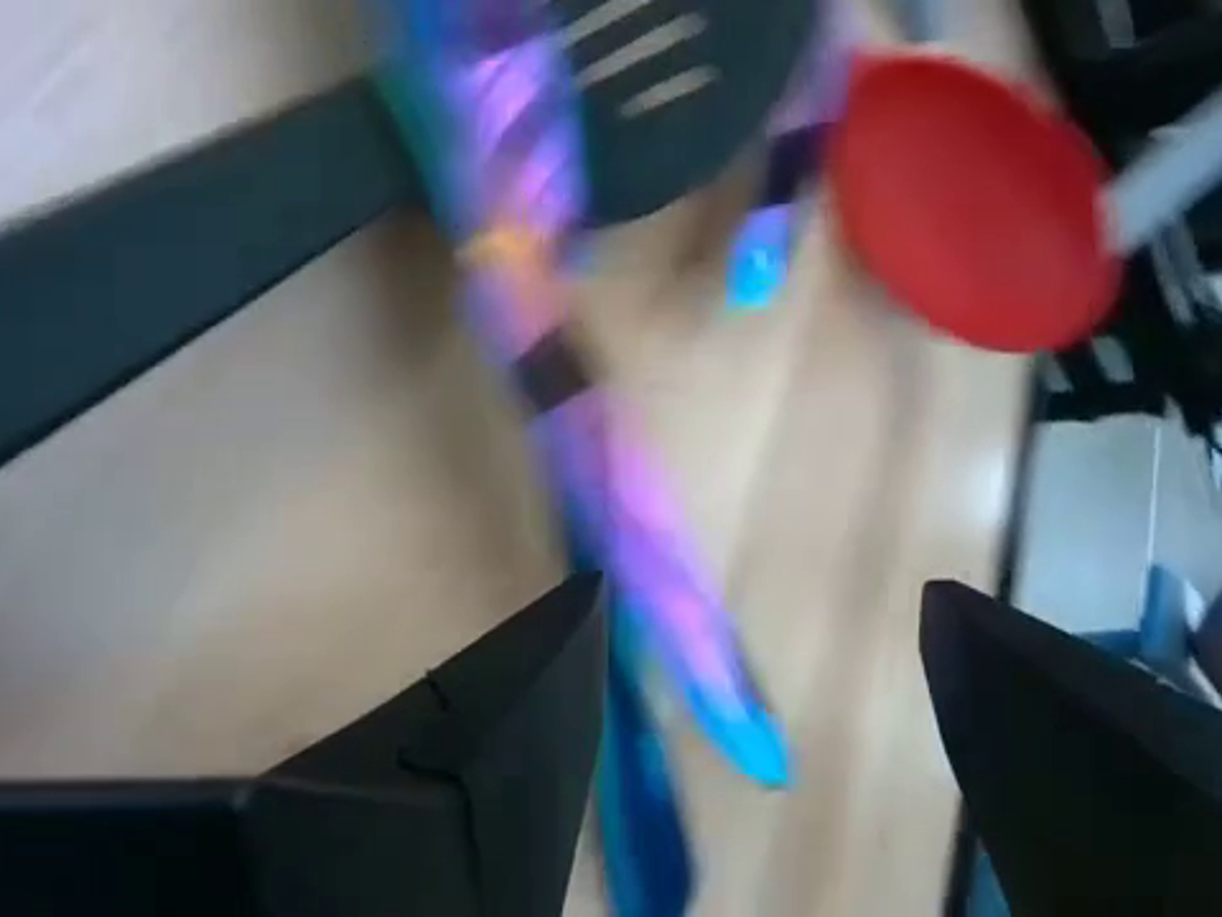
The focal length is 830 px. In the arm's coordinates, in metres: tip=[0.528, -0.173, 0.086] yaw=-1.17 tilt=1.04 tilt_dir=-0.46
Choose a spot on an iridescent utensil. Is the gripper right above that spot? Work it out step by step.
Iridescent utensil: pixel (612, 497)
Spot straight below the gripper: (502, 625)
Gap right in the image ≈ 0.001 m
Gap up in the image ≈ 0.019 m
Image right, in the arm's axes = (cos(yaw), sin(yaw)) = (cos(-1.17), sin(-1.17)) = (0.390, -0.921)
Image up, in the arm's axes = (-sin(yaw), cos(yaw)) = (0.921, 0.390)
Move = gap right × image right + gap up × image up = 0.001 × (0.390, -0.921) + 0.019 × (0.921, 0.390) = (0.018, 0.006) m
Goal = tip + move = (0.528, -0.173) + (0.018, 0.006) = (0.546, -0.167) m
Length of the move = √(0.018² + 0.006²) = 0.019 m
Lined up (within 0.02 m)? 0.019 < 0.02, so yes
